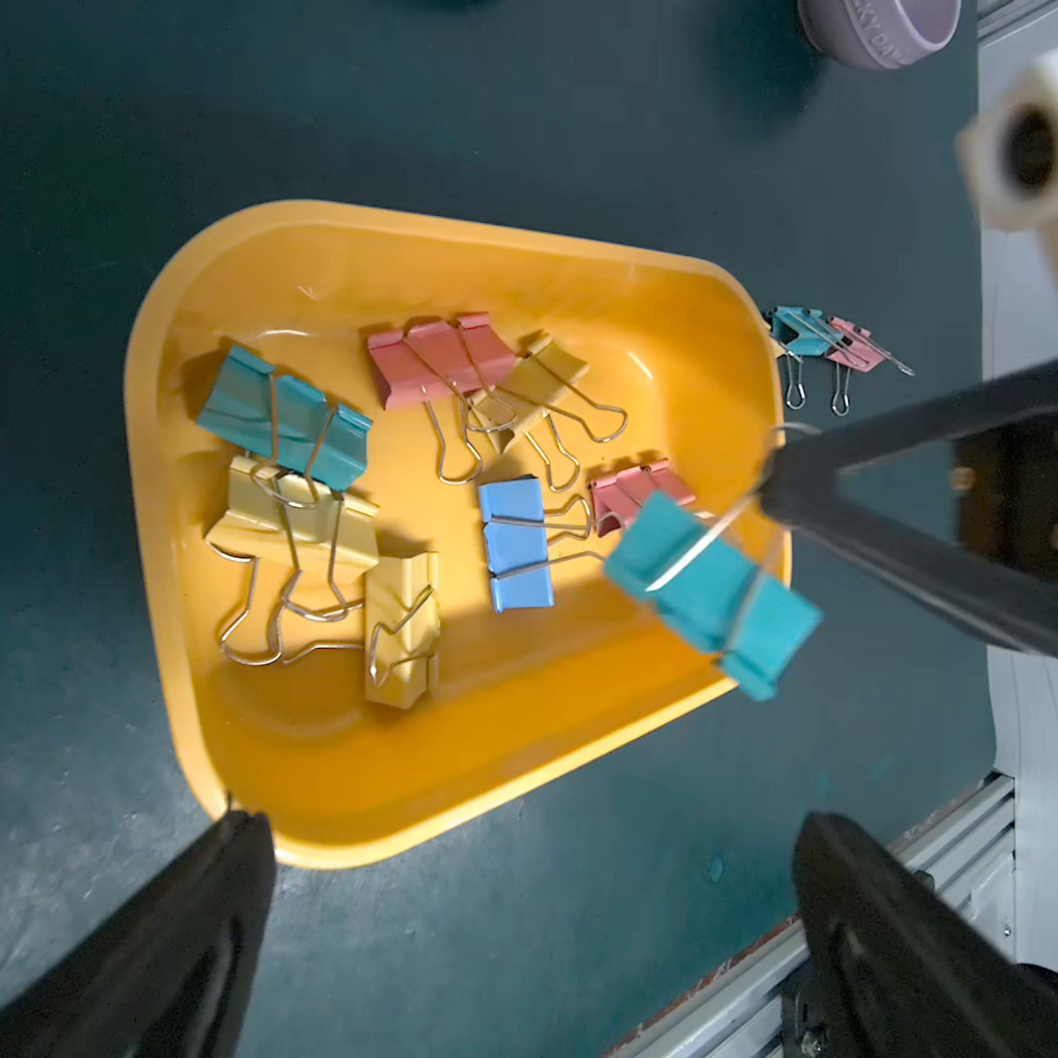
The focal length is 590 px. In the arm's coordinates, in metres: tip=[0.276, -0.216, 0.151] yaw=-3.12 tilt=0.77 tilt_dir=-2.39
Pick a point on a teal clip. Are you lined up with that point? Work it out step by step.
Teal clip: at (711, 587)
Where the gripper would land if lowered vertically: (307, 674)
Error right in the picture: about 0.057 m
Error up in the picture: about 0.035 m
Picture right, in the arm's axes = (cos(yaw), sin(yaw)) = (cos(-3.12), sin(-3.12)) = (-1.000, -0.022)
Picture up, in the arm's axes = (-sin(yaw), cos(yaw)) = (0.022, -1.000)
Move = error right * picture right + error up * picture up = 0.057 * (-1.000, -0.022) + 0.035 * (0.022, -1.000) = (-0.056, -0.036) m
New position = tip + move = (0.276, -0.216) + (-0.056, -0.036) = (0.220, -0.252) m
Distance to move = sqrt((-0.056)^2 + (-0.036)^2) = 0.067 m
Lined up (within 0.02 m)? 0.067 >= 0.02, so no
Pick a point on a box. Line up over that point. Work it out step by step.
Box: at (265, 733)
Where the gripper would land if lowered vertically: (307, 674)
Error right in the picture: about -0.014 m
Error up in the picture: about -0.015 m
Picture right, in the arm's axes = (cos(yaw), sin(yaw)) = (cos(-3.12), sin(-3.12)) = (-1.000, -0.022)
Picture up, in the arm's axes = (-sin(yaw), cos(yaw)) = (0.022, -1.000)
Move = error right * picture right + error up * picture up = -0.014 * (-1.000, -0.022) + (-0.015) * (0.022, -1.000) = (0.014, 0.015) m
New position = tip + move = (0.276, -0.216) + (0.014, 0.015) = (0.290, -0.201) m
Distance to move = sqrt(0.014^2 + 0.015^2) = 0.021 m
Already lined up (within 0.02 m)? 0.021 >= 0.02, so no
